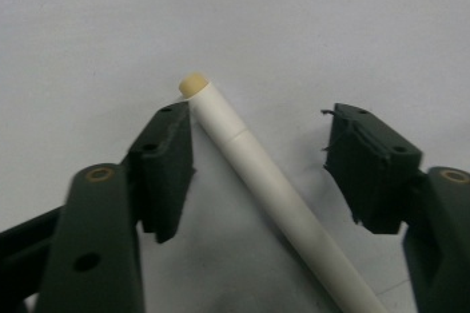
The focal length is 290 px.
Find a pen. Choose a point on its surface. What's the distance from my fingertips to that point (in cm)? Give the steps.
Where the fingertips would meet: at (254, 140), depth ≈ 10.8 cm
Pen: at (273, 186), depth ≈ 10.3 cm
Ahead = object depth - fingertip depth = 10.3 - 10.8 = -0.5 cm
Right of the fingertips ≈ 0.6 cm
Down from the fingertips ≈ 1.7 cm
Straight-line distance = √(ahead² + right² + down²) = √((-0.5)² + 0.6² + 1.7²) = 1.9 cm
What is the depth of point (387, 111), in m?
0.115
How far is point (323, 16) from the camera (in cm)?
11.9
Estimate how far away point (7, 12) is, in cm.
11.7
